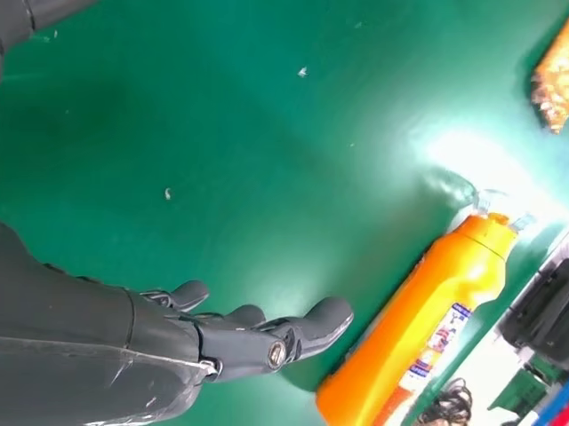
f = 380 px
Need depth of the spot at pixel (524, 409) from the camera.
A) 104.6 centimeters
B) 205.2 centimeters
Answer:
B
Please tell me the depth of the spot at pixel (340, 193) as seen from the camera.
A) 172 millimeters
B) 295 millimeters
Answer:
B
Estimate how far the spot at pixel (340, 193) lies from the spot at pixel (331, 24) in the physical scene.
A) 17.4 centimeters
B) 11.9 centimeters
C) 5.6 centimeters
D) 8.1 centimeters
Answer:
B
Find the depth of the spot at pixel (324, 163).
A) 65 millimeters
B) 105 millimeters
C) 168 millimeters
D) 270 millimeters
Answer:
D
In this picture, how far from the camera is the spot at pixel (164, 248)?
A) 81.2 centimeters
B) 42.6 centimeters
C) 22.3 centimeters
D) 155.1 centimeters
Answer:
C
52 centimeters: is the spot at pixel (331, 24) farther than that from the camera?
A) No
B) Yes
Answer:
A
